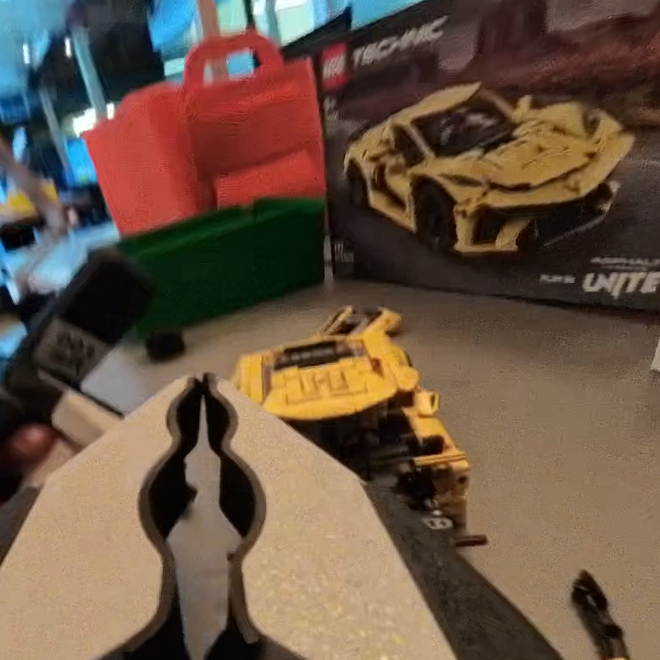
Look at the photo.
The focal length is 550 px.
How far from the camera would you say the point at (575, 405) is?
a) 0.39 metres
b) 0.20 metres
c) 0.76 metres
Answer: a) 0.39 metres
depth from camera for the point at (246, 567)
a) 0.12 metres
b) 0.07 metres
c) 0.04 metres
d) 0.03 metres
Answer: b) 0.07 metres
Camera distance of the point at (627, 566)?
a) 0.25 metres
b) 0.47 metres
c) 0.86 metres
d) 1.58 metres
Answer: a) 0.25 metres
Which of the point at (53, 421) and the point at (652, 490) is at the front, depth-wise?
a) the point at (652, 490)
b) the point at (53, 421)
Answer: b) the point at (53, 421)
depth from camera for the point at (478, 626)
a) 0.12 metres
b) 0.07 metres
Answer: b) 0.07 metres
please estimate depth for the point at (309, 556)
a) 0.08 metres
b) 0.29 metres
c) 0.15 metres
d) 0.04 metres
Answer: a) 0.08 metres
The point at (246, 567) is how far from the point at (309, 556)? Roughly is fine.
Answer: 0.01 metres
